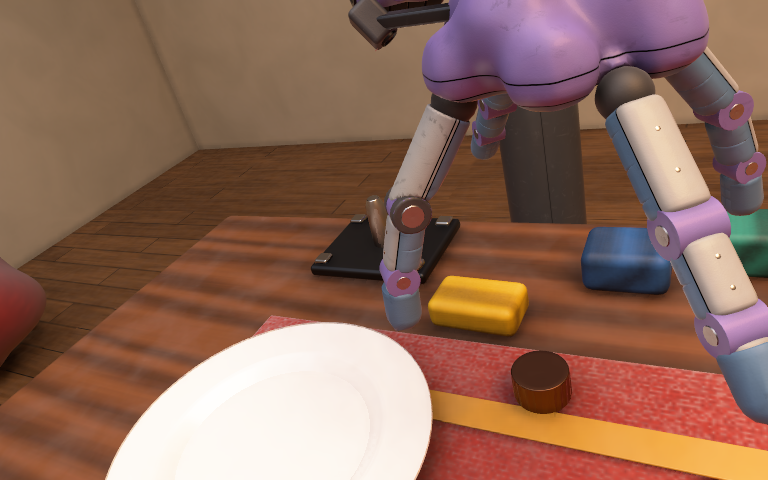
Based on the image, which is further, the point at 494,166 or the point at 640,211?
the point at 494,166

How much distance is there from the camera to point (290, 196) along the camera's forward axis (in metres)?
2.902

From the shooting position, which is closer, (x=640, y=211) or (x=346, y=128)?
(x=640, y=211)

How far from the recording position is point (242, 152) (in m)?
3.699

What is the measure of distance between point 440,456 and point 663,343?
0.676 feet

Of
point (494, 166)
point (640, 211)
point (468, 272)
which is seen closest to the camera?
point (468, 272)

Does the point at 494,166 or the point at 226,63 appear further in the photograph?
the point at 226,63

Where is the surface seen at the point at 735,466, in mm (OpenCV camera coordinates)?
(216, 139, 352)

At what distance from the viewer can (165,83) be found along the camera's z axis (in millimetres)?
3718

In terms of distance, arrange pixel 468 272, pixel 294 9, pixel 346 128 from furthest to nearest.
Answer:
pixel 346 128
pixel 294 9
pixel 468 272

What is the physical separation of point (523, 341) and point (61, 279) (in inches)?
108.73

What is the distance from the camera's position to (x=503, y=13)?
0.774 feet

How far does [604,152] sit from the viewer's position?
8.155 feet

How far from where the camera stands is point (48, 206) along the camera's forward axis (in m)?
3.086

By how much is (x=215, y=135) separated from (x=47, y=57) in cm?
106.4

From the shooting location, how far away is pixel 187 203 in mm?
3165

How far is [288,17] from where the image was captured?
3099 millimetres

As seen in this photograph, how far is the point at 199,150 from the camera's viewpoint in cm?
396.6

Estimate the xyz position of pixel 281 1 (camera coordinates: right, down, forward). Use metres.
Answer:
(-0.547, -1.273, 3.063)

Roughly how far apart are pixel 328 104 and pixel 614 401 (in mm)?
3059

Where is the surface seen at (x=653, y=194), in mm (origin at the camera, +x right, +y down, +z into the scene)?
(106, -18, 225)

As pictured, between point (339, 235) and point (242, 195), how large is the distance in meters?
2.458

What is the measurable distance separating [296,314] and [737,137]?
17.48 inches
